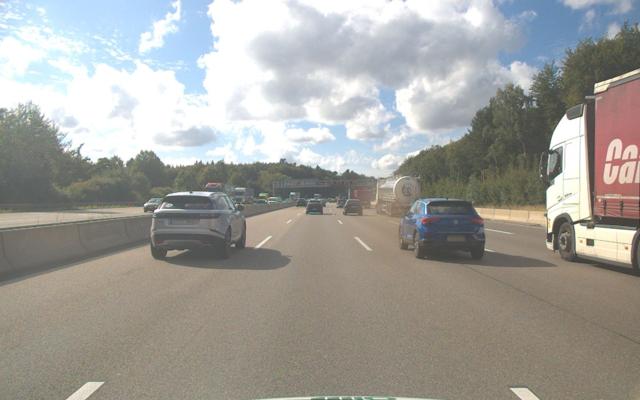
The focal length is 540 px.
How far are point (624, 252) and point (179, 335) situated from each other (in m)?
9.61

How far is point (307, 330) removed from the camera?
6.32 m

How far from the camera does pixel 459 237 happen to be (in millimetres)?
12343

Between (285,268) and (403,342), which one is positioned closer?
(403,342)

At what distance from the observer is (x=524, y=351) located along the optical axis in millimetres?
5545

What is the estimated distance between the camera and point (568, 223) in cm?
1390

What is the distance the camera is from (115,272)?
36.8ft

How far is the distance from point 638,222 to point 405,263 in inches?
208

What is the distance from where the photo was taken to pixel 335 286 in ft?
31.0

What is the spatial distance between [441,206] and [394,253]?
3242 millimetres

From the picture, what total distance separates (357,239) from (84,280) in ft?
39.5

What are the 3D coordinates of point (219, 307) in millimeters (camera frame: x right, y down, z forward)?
(-1496, 1490, 7624)

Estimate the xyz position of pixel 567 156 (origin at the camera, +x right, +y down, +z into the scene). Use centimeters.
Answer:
(635, -102, 1411)

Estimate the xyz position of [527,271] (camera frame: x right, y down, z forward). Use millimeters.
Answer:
(4414, 1548, 11775)

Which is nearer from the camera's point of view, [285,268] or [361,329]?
[361,329]

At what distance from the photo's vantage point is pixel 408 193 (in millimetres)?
45579

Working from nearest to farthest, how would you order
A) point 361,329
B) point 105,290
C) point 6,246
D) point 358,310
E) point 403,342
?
point 403,342 < point 361,329 < point 358,310 < point 105,290 < point 6,246

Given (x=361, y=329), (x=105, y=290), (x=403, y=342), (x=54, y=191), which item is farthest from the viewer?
(x=54, y=191)

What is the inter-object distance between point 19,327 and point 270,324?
2.93 m

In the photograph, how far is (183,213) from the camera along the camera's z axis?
37.3 feet

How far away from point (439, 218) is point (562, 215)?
3.84 metres

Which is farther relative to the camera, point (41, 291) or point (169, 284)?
point (169, 284)

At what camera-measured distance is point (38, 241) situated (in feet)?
39.6
